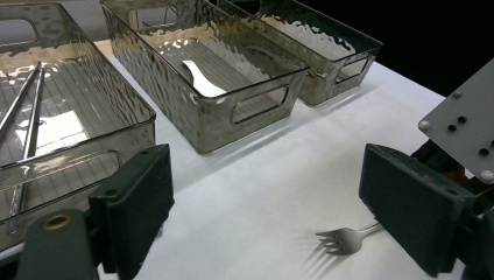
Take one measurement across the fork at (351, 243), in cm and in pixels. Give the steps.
Actual size ≈ 2.0 cm
Opposite edges: (349, 229), (353, 252)
Size in the image = √((353 − 349)² + (252 − 229)²) = 23 px
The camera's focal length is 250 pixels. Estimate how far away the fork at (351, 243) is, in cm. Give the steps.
Distance = focal length × actual size / size in the image = 250 × 2.0 / 23 = 21.7 cm
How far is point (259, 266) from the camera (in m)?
0.20
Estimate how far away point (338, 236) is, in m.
0.23
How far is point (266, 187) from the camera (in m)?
0.26
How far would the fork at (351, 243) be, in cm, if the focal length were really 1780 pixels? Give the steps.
Distance = focal length × actual size / size in the image = 1780 × 2.0 / 23 = 154.8 cm
